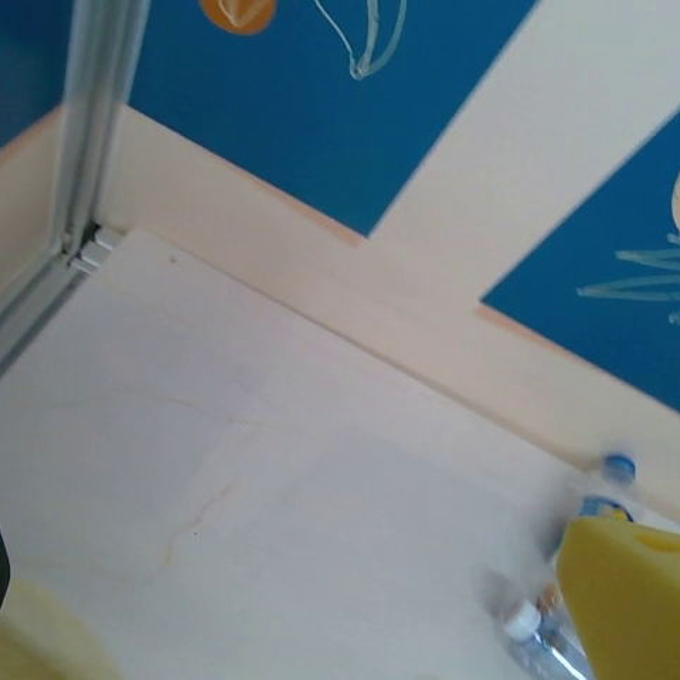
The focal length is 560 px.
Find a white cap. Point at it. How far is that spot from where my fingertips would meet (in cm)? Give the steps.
Where the fingertips would meet: pixel (280, 546), depth: about 9.4 cm
White cap: pixel (520, 619), depth: about 45.1 cm
Ahead = object depth - fingertip depth = 45.1 - 9.4 = 35.7 cm
Right of the fingertips: about 20.2 cm
Down from the fingertips: about 19.5 cm
Straight-line distance = sqrt(ahead^2 + right^2 + down^2) = sqrt(35.7^2 + 20.2^2 + 19.5^2) = 45.4 cm
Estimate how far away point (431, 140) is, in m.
0.441
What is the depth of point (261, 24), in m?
0.418
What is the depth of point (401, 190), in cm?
47.8
